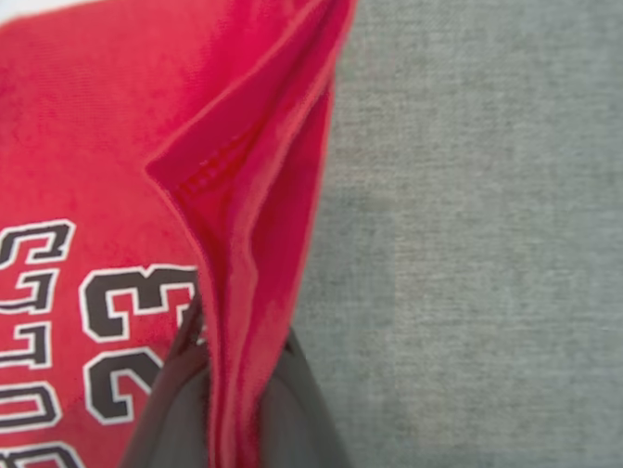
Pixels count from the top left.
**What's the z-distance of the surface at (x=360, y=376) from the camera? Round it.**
Roughly 11 centimeters.

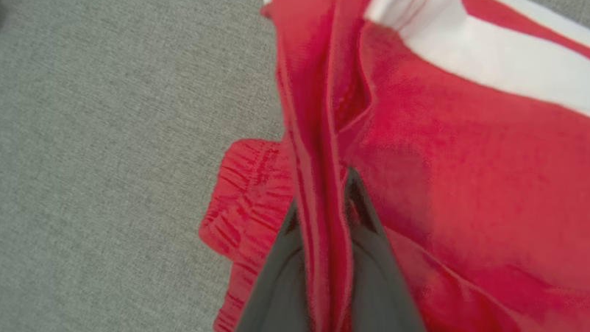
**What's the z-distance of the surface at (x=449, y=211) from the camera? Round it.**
Roughly 14 centimeters.

